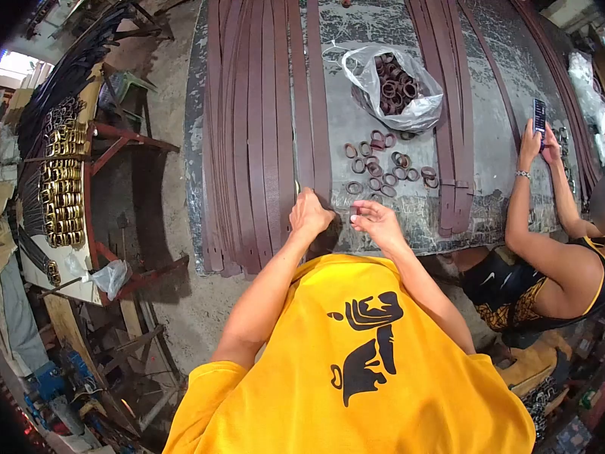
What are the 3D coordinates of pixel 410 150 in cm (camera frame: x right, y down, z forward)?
(25.1, -18.1, 48.6)

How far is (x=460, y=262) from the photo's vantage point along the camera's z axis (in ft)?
2.10

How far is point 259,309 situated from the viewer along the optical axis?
1.072 feet

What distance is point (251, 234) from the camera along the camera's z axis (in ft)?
1.74

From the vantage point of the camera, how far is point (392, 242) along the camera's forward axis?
0.39 m

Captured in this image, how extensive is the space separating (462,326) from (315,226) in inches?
12.73

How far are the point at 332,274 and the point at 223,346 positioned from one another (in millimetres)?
215

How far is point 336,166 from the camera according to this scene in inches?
20.01

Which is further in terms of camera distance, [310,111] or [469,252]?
[469,252]

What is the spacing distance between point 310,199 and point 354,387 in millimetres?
346

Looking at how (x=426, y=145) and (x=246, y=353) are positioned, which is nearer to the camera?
(x=246, y=353)

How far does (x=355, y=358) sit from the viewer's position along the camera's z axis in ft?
0.73

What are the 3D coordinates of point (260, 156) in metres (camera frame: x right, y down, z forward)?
(-0.096, -0.159, 0.509)

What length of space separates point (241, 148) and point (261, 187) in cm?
10.7

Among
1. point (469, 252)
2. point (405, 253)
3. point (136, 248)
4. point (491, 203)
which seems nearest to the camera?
point (405, 253)

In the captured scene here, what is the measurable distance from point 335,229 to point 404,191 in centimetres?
18.5

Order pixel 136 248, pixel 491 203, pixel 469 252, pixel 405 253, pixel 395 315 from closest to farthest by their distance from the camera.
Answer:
pixel 395 315, pixel 405 253, pixel 491 203, pixel 469 252, pixel 136 248

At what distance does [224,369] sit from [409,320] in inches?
9.45

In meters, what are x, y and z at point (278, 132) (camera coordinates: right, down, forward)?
(-0.058, -0.217, 0.504)

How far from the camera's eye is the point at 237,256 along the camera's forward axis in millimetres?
530

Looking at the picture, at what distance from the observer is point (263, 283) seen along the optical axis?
353 millimetres

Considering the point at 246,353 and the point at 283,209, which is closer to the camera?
the point at 246,353

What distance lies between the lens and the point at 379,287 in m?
0.34
